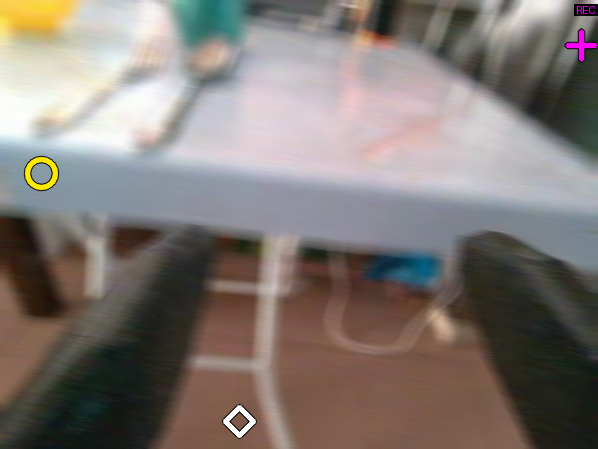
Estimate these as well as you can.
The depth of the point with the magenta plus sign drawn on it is 0.691 m.
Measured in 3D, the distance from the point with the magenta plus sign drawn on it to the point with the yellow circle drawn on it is 0.865 m.
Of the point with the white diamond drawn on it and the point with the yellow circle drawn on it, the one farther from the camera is the point with the white diamond drawn on it.
